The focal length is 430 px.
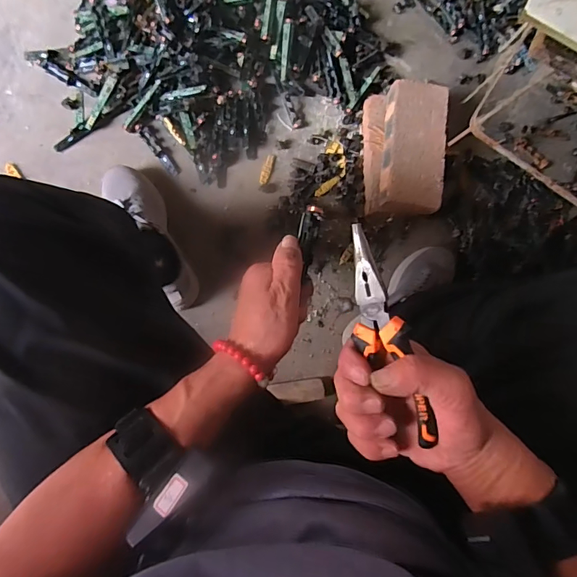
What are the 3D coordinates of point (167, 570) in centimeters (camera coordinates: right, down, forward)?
(-6.7, 15.8, 23.7)

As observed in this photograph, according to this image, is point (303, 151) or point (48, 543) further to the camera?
point (303, 151)

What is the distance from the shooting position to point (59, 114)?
738mm

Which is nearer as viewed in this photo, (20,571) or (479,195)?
(20,571)

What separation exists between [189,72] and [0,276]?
22.70 inches

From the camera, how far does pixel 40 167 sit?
734 mm

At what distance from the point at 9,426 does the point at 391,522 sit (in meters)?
0.281

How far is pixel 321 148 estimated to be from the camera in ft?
2.615

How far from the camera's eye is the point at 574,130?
84.0 cm

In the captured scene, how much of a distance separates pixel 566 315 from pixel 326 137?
53.8 centimetres

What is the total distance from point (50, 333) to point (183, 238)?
0.489 metres

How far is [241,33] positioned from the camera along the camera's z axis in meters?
0.733

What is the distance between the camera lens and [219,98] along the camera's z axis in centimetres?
75.4

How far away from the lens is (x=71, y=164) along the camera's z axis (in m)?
0.744

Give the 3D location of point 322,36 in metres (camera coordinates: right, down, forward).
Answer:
(0.063, -0.458, 0.772)

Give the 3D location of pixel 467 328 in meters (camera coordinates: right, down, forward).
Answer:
(0.225, 0.050, 0.534)

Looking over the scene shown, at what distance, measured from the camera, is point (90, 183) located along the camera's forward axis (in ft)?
2.472

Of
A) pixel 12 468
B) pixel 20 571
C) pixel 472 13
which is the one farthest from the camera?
pixel 472 13

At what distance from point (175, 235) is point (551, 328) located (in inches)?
23.41

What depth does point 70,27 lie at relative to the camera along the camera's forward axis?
2.440ft

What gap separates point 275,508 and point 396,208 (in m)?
0.561

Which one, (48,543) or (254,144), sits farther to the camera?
(254,144)

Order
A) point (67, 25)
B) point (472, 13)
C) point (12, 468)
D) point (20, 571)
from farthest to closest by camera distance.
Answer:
point (472, 13) → point (67, 25) → point (12, 468) → point (20, 571)
